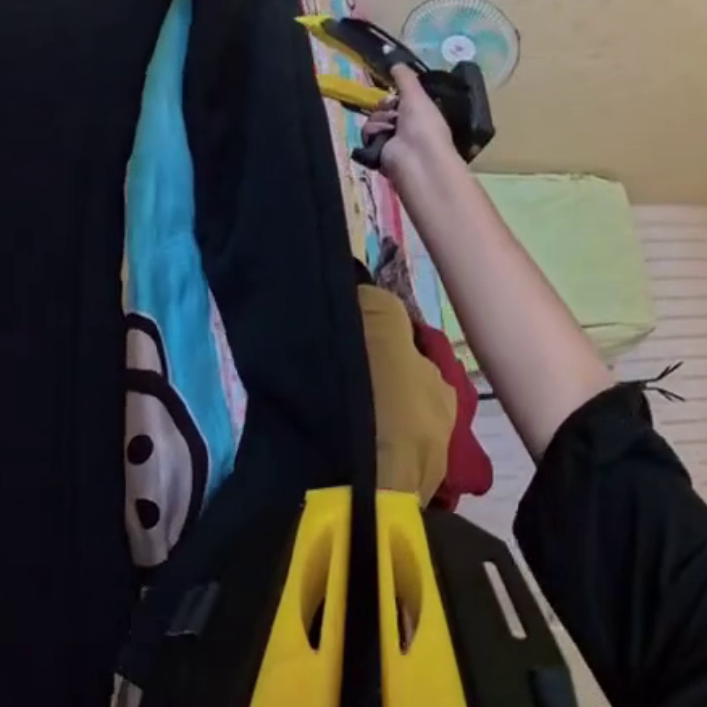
Which object, pixel (120, 577) or pixel (673, 331), has more distance to the camera?
a) pixel (120, 577)
b) pixel (673, 331)
Answer:
b) pixel (673, 331)
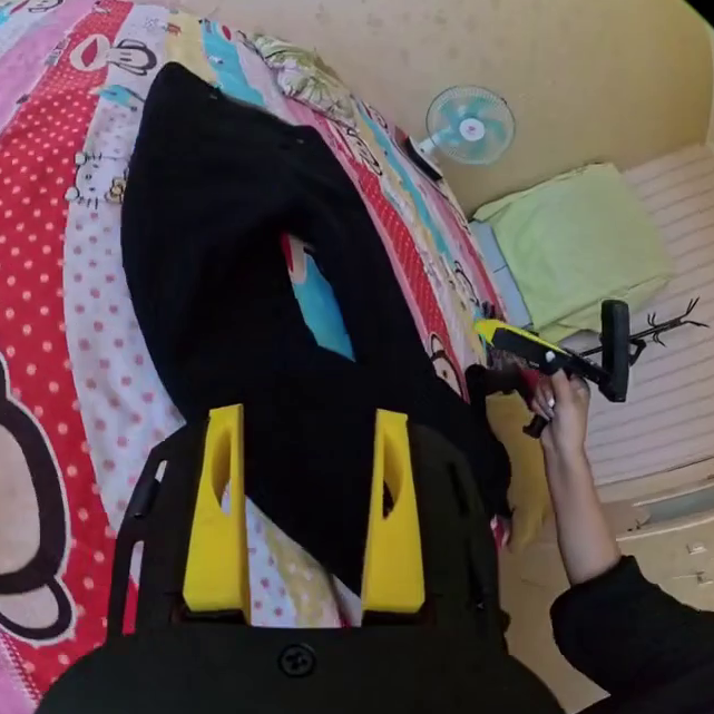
Which object, pixel (153, 656) or pixel (79, 380), has more distance to the camera?
a) pixel (153, 656)
b) pixel (79, 380)
Answer:
b) pixel (79, 380)
